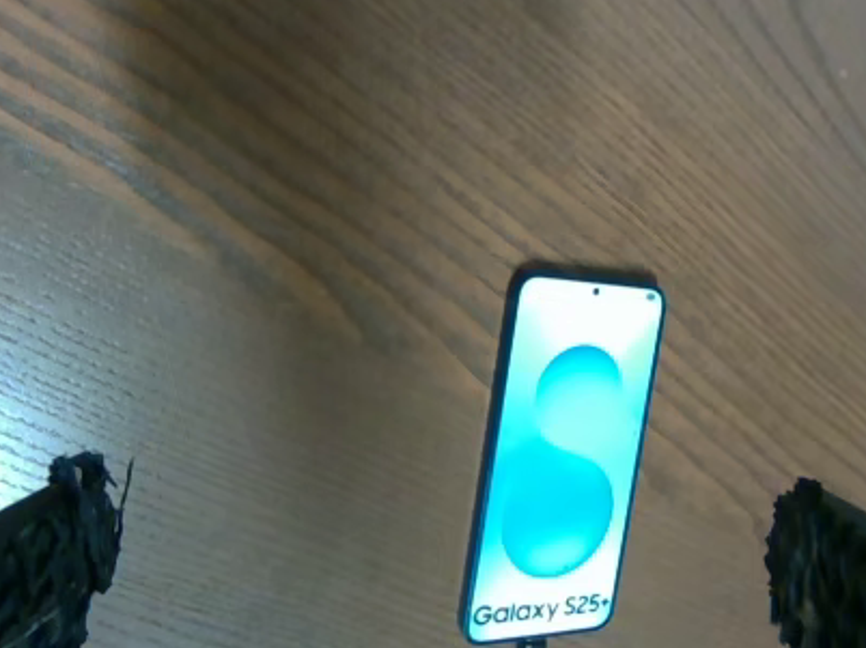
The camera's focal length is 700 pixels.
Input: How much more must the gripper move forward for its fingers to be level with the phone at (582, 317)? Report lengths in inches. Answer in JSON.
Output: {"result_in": 7.2}
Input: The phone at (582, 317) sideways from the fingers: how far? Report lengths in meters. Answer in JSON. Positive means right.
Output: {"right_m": 0.058}
